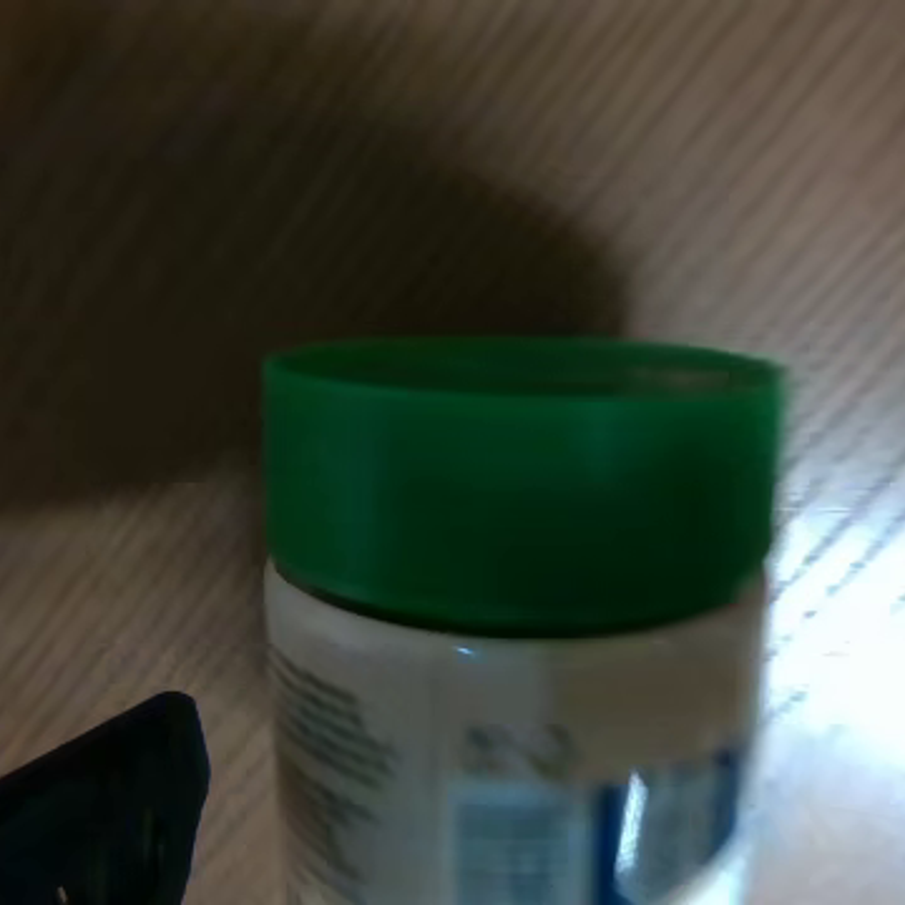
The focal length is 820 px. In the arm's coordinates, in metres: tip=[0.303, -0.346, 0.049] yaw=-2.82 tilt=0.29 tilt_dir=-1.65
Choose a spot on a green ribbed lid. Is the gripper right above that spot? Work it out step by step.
Green ribbed lid: at (521, 481)
Where the gripper would land: (567, 743)
Gap right in the picture ≈ -0.006 m
Gap up in the picture ≈ 0.035 m
Picture right, in the arm's axes = (cos(yaw), sin(yaw)) = (cos(-2.82), sin(-2.82)) = (-0.949, -0.316)
Picture up, in the arm's axes = (-sin(yaw), cos(yaw)) = (0.316, -0.949)
Move = gap right × picture right + gap up × picture up = -0.006 × (-0.949, -0.316) + 0.035 × (0.316, -0.949) = (0.017, -0.031) m
Target = tip + move = (0.303, -0.346) + (0.017, -0.031) = (0.320, -0.377) m
Length of the move = √(0.017² + (-0.031)²) = 0.035 m
Lined up (within 0.02 m)? 0.035 ≥ 0.02, so no
